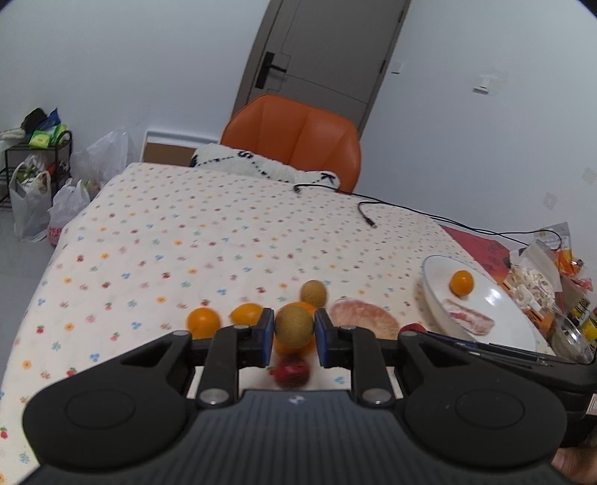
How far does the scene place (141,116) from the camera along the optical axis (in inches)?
50.77

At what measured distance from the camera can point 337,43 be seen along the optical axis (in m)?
1.35

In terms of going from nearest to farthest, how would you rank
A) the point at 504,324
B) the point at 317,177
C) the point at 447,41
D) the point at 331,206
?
1. the point at 504,324
2. the point at 331,206
3. the point at 317,177
4. the point at 447,41

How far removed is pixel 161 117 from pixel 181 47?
1.432 ft

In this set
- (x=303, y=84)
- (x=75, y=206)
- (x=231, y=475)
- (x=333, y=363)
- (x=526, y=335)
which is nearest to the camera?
(x=231, y=475)

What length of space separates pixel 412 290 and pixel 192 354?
0.31m

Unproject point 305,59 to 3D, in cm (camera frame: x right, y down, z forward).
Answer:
(5.0, -113.8, 137.5)

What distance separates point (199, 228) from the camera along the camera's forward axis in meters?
0.31

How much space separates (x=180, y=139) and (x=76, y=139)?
704 millimetres

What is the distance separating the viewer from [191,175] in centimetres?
43.2

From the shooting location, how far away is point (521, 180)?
0.78m

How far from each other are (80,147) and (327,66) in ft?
5.27

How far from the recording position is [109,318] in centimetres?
16.7

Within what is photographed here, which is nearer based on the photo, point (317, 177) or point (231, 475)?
point (231, 475)

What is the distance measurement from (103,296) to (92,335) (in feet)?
0.13

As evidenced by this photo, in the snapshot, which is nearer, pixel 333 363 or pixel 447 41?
pixel 333 363

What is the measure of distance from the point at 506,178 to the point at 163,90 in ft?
5.74

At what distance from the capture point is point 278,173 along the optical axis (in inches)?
32.87

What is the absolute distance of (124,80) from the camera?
1123 mm

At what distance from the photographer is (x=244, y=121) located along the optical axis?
0.84 meters

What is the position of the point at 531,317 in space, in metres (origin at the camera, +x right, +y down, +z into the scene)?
(0.486, 0.139, 0.409)

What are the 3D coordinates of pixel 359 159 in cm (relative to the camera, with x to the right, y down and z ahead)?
(20.6, -29.9, 86.6)
